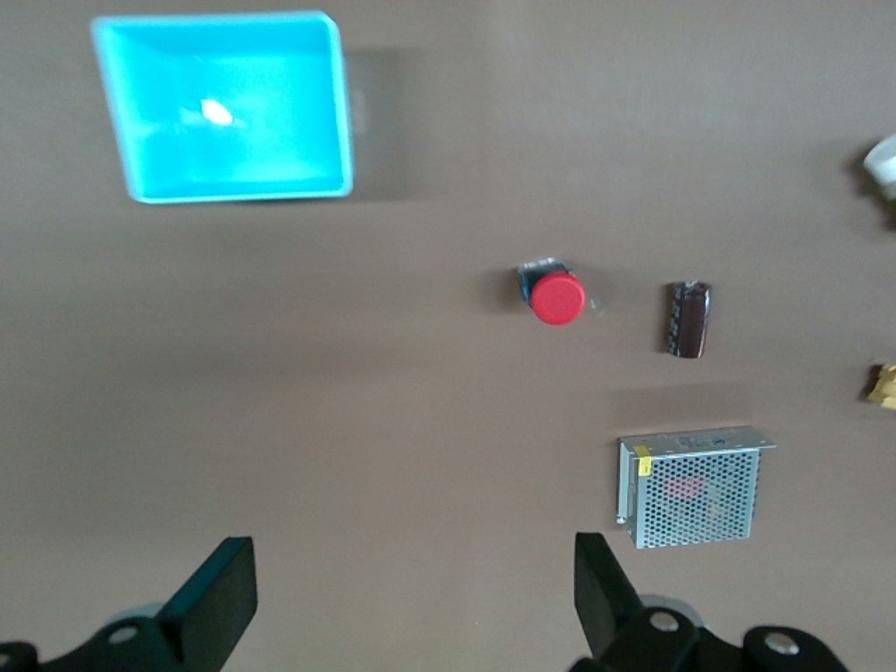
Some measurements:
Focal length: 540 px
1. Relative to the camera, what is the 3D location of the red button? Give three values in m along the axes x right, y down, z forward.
(0.076, -0.034, 0.384)
